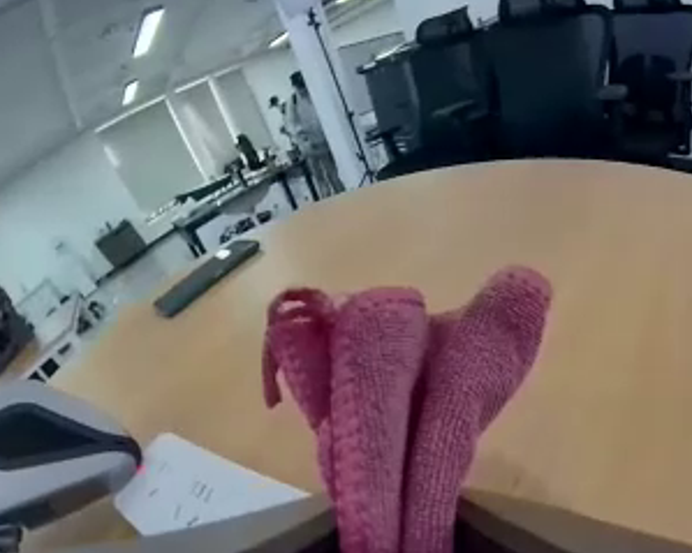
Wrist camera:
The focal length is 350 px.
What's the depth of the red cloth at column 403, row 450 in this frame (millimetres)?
75 millimetres.
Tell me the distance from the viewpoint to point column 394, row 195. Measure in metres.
0.51 metres.
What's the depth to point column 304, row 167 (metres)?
2.85 metres.
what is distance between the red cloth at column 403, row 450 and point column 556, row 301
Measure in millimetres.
192 millimetres.
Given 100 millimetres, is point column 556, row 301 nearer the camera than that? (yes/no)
No.
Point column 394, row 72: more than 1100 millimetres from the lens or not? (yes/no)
Yes.
